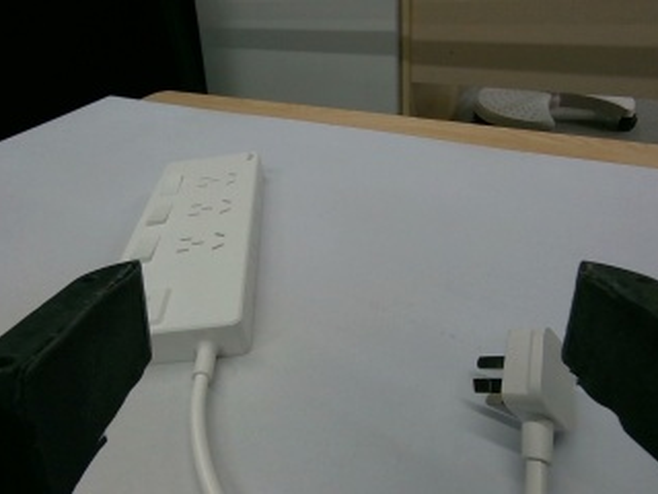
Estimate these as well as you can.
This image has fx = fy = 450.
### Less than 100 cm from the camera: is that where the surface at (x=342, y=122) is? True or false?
true

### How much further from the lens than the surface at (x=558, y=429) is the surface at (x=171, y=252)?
approx. 10 cm

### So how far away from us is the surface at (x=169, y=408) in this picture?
approx. 22 cm

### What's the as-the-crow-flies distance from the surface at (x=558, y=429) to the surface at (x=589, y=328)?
approx. 12 cm

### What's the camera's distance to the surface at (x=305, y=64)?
approx. 168 cm

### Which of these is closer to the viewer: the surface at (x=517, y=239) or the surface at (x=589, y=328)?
the surface at (x=589, y=328)

